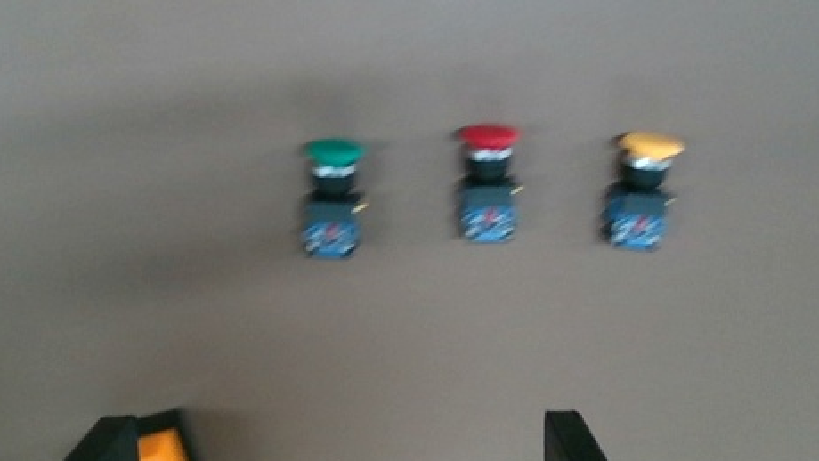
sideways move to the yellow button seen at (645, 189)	Right by 8 inches
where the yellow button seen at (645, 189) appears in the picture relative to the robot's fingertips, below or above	Above
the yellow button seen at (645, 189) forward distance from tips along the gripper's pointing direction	13 inches
